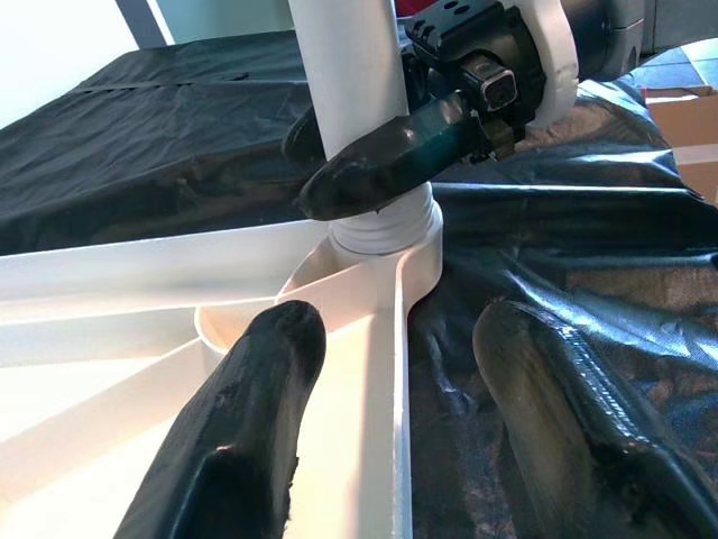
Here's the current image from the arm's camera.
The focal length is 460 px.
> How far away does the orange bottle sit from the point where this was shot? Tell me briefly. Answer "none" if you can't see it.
none
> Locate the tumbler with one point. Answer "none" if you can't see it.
none
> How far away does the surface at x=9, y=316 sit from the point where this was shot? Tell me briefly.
23.4 cm.
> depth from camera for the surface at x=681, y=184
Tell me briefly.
21.6 cm, roughly.
